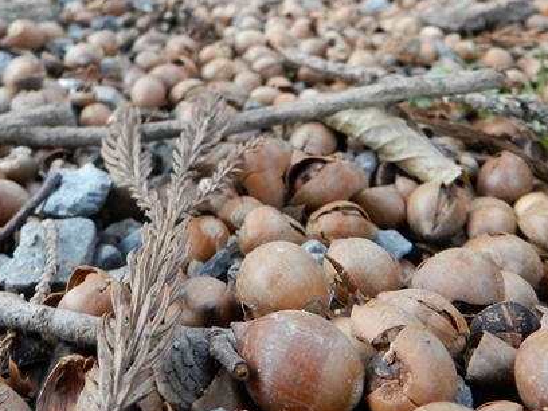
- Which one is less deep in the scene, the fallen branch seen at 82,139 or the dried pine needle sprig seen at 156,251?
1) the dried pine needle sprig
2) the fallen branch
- 1
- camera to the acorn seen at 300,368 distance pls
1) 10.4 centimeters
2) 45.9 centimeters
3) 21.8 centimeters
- 1
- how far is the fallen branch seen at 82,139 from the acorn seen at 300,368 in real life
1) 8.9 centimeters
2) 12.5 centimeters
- 1
